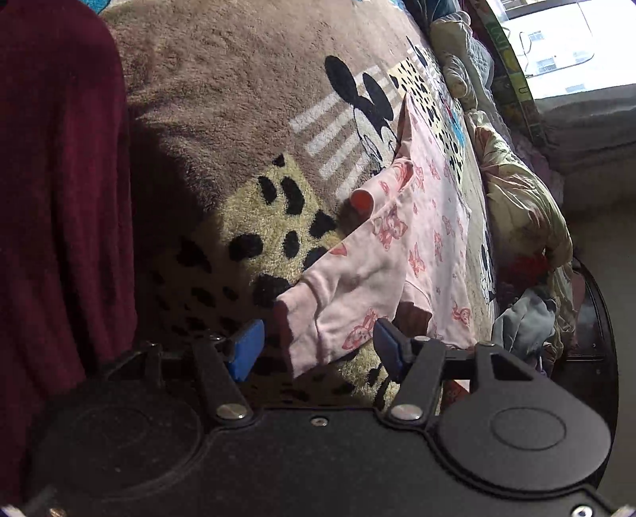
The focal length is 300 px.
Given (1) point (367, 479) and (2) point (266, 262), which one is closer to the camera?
(1) point (367, 479)

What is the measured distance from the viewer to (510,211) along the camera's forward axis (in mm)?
742

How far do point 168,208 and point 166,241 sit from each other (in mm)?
22

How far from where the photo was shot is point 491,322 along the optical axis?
62.6 cm

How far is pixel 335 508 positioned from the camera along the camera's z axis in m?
0.035

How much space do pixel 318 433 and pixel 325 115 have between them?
9.84 inches

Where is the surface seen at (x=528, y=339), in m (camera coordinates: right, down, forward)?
(0.524, 0.207, 0.586)

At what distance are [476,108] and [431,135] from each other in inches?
35.21

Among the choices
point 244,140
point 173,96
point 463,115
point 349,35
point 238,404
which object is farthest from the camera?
point 463,115

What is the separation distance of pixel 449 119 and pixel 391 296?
0.658 metres

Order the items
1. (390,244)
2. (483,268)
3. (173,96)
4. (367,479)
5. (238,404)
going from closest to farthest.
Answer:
(367,479) < (238,404) < (173,96) < (390,244) < (483,268)

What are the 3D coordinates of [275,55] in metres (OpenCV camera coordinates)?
(-0.039, -0.170, 0.204)

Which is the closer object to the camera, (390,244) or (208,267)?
(208,267)

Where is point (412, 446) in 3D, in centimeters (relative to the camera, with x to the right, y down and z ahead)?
(1.8, 3.8, 4.9)

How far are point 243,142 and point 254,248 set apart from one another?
68 millimetres

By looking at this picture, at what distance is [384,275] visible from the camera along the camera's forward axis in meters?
0.251

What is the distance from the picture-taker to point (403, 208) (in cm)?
27.5

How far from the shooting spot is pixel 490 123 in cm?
106.9

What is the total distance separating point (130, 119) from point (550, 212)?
1016 millimetres

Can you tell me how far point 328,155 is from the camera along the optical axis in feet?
0.777

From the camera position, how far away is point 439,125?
0.575 metres

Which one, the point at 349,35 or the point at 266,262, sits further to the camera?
the point at 349,35

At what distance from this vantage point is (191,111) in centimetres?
14.6
